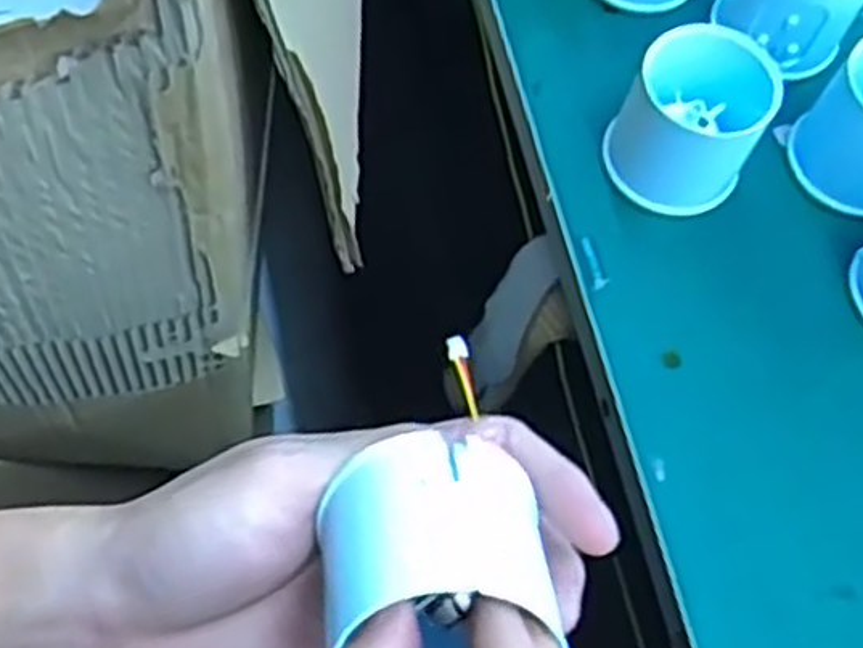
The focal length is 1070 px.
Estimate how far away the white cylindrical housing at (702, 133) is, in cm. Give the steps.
Opposite edges: (735, 32), (643, 210)
Actual span ≈ 8.0 cm
Span in pixels = sqrt((735 - 643)^2 + (210 - 32)^2) = 200 px
Distance from the camera = focal length * actual span / span in pixels = 1070 * 8.0 / 200 = 42.8 cm
